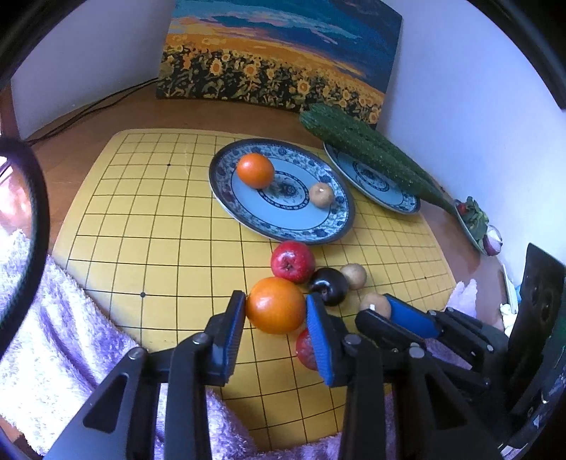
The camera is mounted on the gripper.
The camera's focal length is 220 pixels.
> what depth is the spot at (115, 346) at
3.5 inches
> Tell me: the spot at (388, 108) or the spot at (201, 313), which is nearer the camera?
the spot at (201, 313)
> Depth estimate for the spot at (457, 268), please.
10.2 inches
